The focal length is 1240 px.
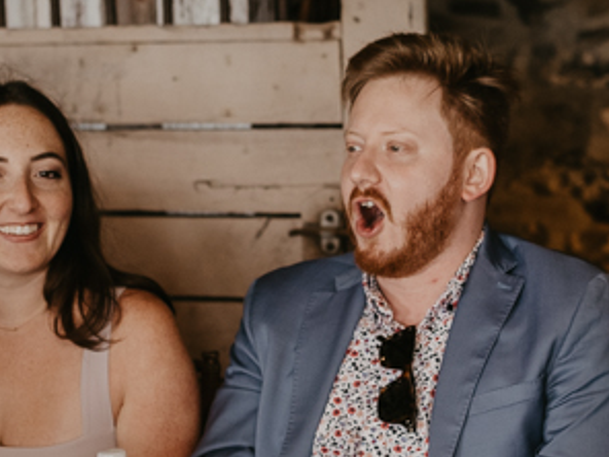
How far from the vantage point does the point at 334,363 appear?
7.42 feet

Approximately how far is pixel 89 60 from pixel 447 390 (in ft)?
5.26

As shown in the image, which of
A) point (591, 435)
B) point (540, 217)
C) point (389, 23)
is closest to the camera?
point (591, 435)

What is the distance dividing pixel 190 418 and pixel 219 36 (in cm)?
120

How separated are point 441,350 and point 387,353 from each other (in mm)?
97

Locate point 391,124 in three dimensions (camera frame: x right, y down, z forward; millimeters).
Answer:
(158, -185, 2241)

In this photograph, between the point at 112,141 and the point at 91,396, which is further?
the point at 112,141

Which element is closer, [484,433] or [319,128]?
[484,433]

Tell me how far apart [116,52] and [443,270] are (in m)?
1.37

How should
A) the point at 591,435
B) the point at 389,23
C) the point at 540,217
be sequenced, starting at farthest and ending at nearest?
1. the point at 540,217
2. the point at 389,23
3. the point at 591,435

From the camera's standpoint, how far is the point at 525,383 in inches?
83.9

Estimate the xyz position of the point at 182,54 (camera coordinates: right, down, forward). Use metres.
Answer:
(-0.30, -0.44, 3.28)

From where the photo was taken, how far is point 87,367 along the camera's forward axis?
238 cm

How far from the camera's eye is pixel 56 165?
2486mm

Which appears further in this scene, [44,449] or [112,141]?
[112,141]

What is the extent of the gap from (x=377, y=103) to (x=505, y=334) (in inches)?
18.6

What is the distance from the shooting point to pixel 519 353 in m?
2.16

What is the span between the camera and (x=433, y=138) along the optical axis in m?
2.24

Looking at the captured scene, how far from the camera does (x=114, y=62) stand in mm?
3334

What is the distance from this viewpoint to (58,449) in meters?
2.32

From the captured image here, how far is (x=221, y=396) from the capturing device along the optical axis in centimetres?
234

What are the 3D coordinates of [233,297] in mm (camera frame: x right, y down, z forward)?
(-181, 182, 3300)

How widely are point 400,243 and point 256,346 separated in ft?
1.13
